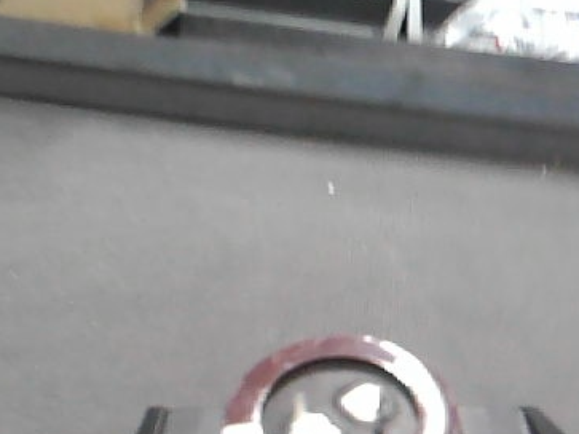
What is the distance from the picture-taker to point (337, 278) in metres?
0.57

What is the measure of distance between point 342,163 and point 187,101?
0.592 feet

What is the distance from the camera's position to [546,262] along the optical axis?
2.026ft

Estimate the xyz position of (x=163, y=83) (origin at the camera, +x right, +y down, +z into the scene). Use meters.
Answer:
(-0.132, -0.140, 0.850)

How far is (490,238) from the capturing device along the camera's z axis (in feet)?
2.12

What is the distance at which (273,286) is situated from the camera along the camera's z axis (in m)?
0.55

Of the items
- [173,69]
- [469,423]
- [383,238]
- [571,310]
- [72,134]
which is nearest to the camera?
[469,423]

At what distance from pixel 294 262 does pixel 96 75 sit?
14.37 inches

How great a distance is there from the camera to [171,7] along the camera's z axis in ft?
3.86

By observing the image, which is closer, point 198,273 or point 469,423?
point 469,423

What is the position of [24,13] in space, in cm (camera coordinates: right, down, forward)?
(-30.4, -23.4, 95.0)

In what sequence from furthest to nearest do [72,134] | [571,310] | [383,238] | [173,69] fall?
1. [173,69]
2. [72,134]
3. [383,238]
4. [571,310]

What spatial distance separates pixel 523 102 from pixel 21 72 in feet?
1.69

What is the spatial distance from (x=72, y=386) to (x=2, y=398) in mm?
35

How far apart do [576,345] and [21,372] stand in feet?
1.13

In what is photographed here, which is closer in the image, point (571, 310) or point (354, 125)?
point (571, 310)

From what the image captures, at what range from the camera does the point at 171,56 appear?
2.968 ft

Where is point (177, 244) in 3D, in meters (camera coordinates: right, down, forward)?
(-0.083, 0.021, 0.596)

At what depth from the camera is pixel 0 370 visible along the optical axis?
444 millimetres

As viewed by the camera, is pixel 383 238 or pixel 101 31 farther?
pixel 101 31

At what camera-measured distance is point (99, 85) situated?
827 mm

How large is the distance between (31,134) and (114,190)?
137 millimetres

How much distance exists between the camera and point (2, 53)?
2.677 feet
